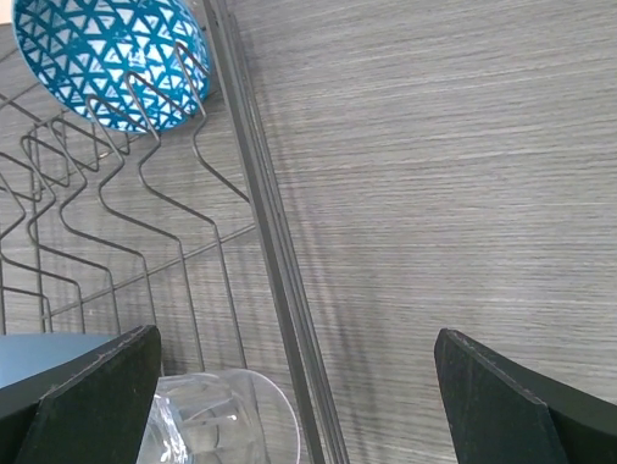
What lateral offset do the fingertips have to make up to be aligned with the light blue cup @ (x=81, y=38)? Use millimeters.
left: 148

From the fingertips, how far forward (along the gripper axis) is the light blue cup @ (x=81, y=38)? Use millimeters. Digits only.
246

